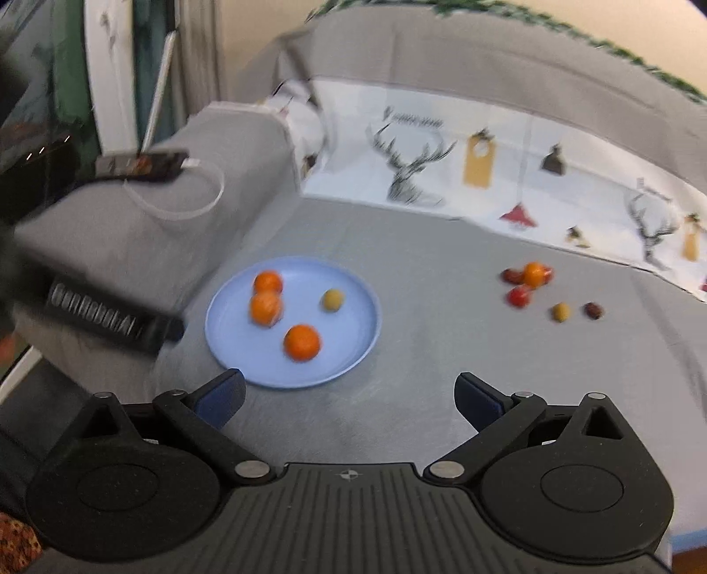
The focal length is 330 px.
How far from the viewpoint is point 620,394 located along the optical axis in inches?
11.98

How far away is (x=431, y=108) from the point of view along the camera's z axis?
0.61 m

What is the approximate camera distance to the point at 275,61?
2.148 ft

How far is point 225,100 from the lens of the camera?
36.68 inches

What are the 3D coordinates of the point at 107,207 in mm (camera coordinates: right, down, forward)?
(-276, -100, 288)

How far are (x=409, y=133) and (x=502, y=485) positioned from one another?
0.71 m

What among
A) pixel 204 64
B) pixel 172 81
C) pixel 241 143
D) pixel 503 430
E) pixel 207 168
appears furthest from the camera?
pixel 204 64

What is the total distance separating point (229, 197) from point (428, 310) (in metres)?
0.31

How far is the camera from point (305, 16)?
0.69m

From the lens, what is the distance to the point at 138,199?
31.1 cm

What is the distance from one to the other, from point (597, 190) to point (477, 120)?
12.15 inches

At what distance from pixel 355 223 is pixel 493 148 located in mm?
349

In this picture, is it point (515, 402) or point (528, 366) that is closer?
point (515, 402)

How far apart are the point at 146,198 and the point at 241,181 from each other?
15.4cm

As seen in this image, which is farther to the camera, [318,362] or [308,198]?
[308,198]

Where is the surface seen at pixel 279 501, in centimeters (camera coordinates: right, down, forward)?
(-1.2, 3.5, 4.8)

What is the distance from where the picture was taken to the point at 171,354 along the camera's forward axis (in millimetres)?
336

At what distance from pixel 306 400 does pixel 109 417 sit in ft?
0.83

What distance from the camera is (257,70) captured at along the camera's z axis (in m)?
0.68

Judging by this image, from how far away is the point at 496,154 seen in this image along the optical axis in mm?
604

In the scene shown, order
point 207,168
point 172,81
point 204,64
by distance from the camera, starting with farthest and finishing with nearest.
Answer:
point 204,64 > point 172,81 > point 207,168

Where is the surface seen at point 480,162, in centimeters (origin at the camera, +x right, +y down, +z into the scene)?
(27.2, -28.2, 61.8)

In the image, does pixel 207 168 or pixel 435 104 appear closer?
pixel 207 168
